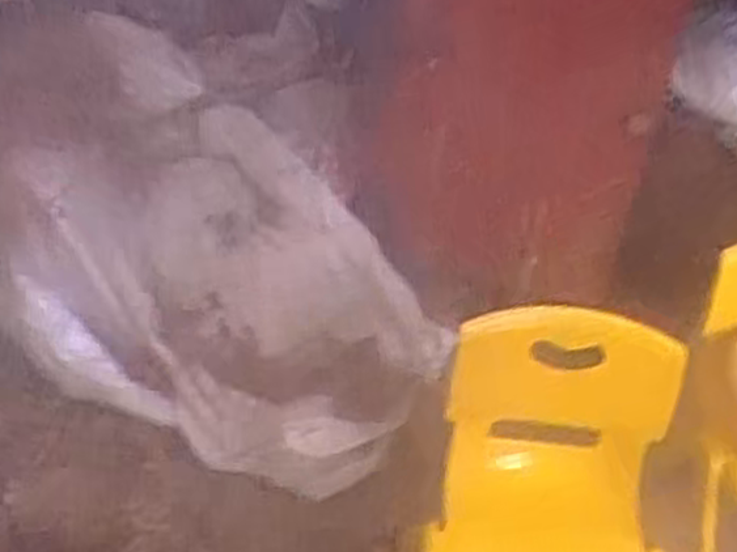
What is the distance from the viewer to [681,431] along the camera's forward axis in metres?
1.415

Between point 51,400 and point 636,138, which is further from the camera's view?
point 636,138

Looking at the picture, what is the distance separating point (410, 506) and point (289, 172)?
1.816 feet

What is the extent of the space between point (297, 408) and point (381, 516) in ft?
0.671

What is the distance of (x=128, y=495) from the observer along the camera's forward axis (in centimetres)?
138.4

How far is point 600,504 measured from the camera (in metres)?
1.289

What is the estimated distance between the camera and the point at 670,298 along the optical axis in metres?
1.807

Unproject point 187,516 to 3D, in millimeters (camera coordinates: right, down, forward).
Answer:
(-256, 341, 1404)

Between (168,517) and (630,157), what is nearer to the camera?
(168,517)

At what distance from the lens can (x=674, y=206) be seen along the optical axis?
1678 millimetres

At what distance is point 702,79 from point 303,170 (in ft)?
2.105

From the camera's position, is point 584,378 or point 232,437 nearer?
point 584,378

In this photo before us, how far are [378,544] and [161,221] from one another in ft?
1.884

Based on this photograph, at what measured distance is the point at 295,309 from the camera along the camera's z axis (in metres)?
1.536

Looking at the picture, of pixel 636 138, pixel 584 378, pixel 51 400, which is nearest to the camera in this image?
pixel 584 378

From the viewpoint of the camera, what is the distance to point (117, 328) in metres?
1.396

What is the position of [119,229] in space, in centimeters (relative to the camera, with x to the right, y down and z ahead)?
(-35.5, -6.7, 140.1)

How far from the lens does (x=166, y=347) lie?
1.425 metres

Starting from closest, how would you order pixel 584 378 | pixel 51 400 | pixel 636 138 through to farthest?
pixel 584 378 → pixel 51 400 → pixel 636 138

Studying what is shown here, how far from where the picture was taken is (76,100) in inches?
53.68

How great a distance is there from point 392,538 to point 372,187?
55.1 centimetres

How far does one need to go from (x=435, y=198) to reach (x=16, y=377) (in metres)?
0.697

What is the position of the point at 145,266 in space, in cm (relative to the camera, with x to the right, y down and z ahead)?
(-32.4, -1.5, 142.7)
